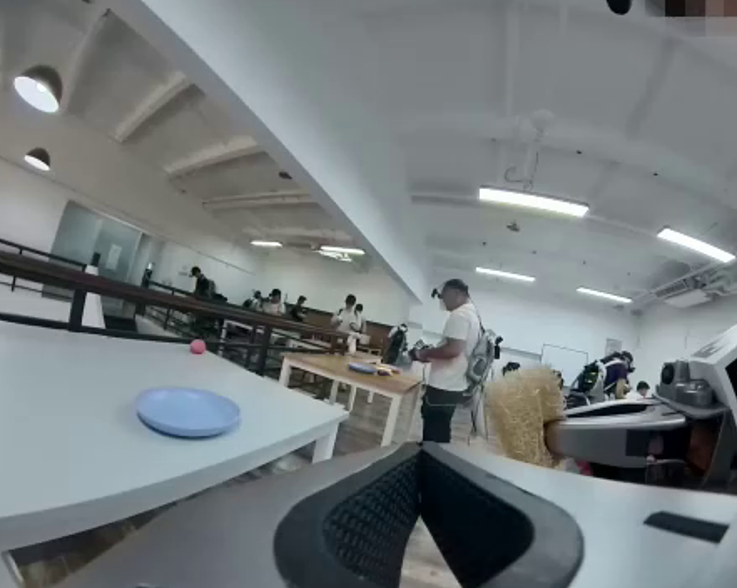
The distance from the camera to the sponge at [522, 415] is 0.15 meters.
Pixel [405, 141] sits 3.11 meters from the camera.
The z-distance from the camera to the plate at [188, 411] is 0.54 meters.
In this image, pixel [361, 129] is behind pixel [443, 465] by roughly 2.40 meters.
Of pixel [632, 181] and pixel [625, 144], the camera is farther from pixel [632, 181].
